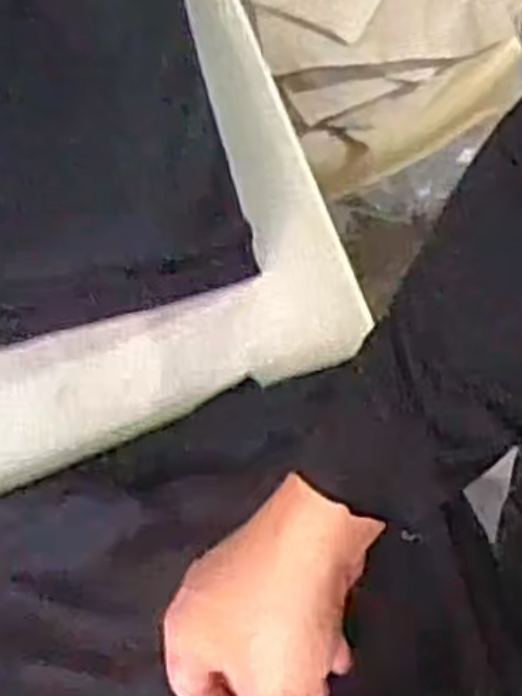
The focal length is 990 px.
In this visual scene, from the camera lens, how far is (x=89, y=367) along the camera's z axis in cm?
57.3

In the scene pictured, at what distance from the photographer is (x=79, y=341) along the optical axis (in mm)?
579

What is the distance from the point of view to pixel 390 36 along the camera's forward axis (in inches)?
37.43

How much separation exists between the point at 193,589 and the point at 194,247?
187mm

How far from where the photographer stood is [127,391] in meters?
0.569

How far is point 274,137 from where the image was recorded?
602 mm

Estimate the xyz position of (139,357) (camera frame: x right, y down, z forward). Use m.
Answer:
(-0.070, 0.005, 0.574)

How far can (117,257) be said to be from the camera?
1.767ft

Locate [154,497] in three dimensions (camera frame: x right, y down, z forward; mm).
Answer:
(-55, 76, 520)

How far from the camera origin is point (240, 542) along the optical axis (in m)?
0.425

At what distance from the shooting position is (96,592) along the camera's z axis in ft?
1.704

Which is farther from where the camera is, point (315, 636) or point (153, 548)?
point (153, 548)

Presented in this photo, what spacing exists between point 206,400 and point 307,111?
472mm

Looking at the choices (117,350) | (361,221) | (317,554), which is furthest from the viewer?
(361,221)

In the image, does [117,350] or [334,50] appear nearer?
[117,350]

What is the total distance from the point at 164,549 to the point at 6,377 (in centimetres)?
14.1

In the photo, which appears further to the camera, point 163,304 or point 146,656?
point 163,304

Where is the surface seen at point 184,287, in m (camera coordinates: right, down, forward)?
(-0.044, -0.035, 0.573)

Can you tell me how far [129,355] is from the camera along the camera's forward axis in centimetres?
57.6

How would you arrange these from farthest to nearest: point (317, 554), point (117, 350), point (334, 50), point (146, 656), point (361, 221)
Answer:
point (361, 221) → point (334, 50) → point (117, 350) → point (146, 656) → point (317, 554)

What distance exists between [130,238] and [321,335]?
122 mm

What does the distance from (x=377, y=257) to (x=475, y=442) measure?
1.024 m

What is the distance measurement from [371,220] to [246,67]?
805 millimetres
